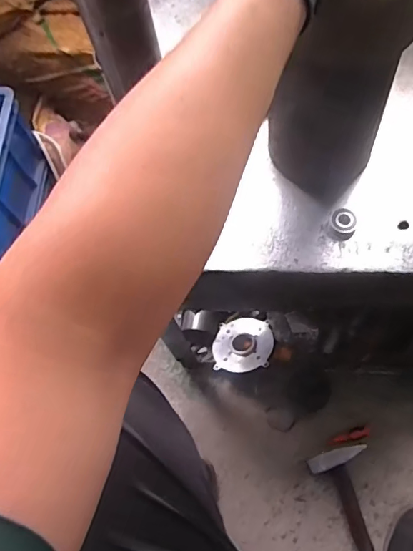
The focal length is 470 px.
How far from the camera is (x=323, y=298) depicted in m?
0.912

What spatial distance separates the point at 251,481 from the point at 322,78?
0.711 m

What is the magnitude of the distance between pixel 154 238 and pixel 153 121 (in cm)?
6.2

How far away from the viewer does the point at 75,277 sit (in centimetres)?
21.7

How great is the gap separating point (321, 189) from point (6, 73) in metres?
0.742

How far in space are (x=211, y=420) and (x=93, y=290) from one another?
76.0cm

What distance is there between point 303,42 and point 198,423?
706 millimetres

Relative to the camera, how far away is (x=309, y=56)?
1.481ft

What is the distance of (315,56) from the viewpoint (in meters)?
0.450

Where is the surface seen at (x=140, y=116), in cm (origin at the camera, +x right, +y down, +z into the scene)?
(-3.2, -8.0, 26.1)

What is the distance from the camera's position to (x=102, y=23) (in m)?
0.477

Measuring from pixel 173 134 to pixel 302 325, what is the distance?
0.705 m

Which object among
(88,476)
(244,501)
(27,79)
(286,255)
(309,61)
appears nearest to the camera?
(88,476)

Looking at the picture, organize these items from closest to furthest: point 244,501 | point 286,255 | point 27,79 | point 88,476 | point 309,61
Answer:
point 88,476 < point 309,61 < point 286,255 < point 244,501 < point 27,79

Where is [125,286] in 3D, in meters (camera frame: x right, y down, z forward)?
(-0.038, 0.006, 0.233)

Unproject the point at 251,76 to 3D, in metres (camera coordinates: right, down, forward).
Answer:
(0.028, -0.114, 0.290)

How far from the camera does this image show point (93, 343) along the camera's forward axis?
0.754 ft

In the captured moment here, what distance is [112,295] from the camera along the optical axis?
230 millimetres

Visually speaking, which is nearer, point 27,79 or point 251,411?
point 251,411

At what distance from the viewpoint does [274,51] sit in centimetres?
30.2

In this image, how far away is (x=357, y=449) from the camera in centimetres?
82.2

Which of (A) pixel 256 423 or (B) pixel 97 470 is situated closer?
(B) pixel 97 470

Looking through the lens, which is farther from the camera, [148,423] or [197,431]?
[197,431]
